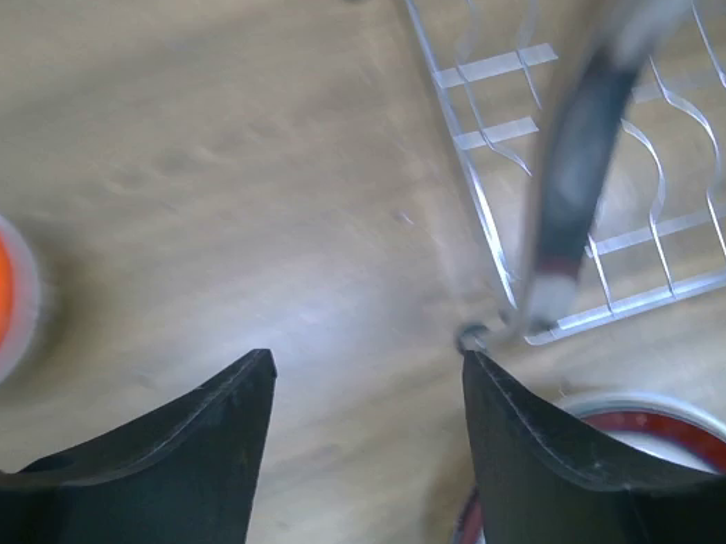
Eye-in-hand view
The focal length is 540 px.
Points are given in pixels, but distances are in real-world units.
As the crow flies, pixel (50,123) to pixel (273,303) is 19.3cm.
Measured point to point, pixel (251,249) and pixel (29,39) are 21.1cm apart.
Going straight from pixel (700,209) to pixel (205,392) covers 36.4cm.
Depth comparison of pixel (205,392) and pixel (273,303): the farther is pixel (273,303).
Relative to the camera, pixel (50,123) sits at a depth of 37.3cm.
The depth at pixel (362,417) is 34.0cm.
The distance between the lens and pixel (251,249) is 35.7cm.
